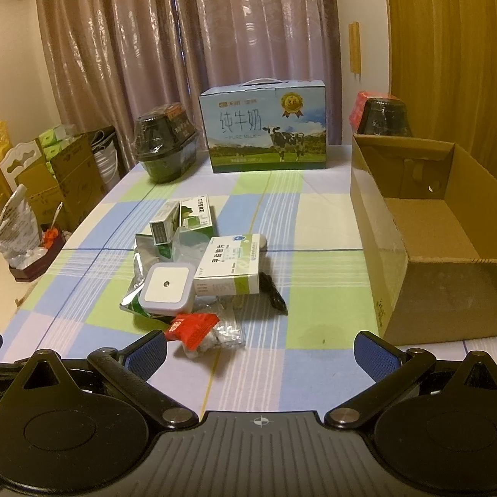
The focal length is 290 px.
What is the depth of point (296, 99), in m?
0.53
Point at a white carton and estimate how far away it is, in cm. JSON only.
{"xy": [228, 270], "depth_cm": 31.9}
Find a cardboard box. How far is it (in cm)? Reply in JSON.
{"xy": [460, 261], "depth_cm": 20.3}
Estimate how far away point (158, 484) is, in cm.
3.6
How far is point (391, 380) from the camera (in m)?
0.07
